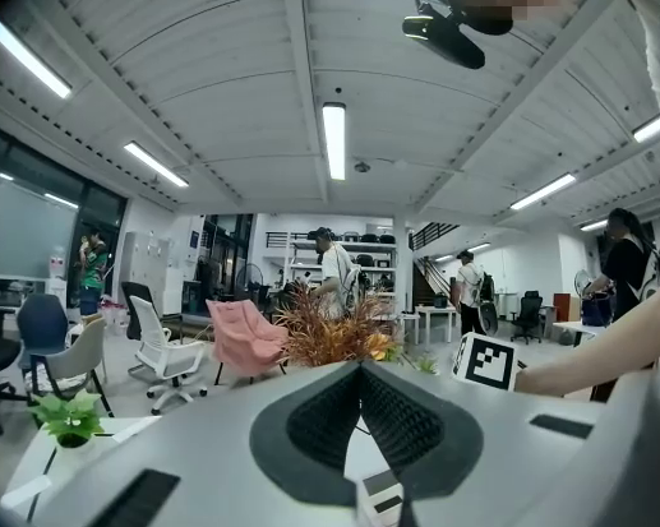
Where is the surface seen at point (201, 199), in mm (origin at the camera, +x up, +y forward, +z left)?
(1378, 3778, 2818)

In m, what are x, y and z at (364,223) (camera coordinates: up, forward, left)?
(1.122, 5.304, -0.956)

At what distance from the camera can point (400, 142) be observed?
2.05 metres

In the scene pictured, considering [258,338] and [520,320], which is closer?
[258,338]

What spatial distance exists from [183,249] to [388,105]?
16.803 ft

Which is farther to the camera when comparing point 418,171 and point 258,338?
point 418,171

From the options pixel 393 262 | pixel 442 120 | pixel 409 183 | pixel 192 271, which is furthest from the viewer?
pixel 192 271

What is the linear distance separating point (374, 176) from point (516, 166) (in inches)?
85.44

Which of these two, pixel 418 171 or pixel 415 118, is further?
pixel 418 171

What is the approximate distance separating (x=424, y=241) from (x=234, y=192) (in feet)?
16.55

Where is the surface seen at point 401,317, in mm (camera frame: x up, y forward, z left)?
(-810, 2696, -1061)

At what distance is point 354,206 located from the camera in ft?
12.25

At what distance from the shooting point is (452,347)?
9.526 ft

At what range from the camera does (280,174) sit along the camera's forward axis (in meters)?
2.97

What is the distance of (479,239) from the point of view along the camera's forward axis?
4125mm

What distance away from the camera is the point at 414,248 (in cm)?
565.9

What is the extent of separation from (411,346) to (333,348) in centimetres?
357.0

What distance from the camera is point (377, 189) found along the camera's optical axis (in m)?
3.21

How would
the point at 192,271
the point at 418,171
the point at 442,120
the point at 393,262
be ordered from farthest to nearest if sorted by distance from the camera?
the point at 192,271
the point at 393,262
the point at 418,171
the point at 442,120

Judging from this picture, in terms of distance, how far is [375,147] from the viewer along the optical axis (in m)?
2.20

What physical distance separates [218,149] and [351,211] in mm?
2509

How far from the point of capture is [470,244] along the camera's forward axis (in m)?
4.28

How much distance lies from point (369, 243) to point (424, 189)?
4.467 ft
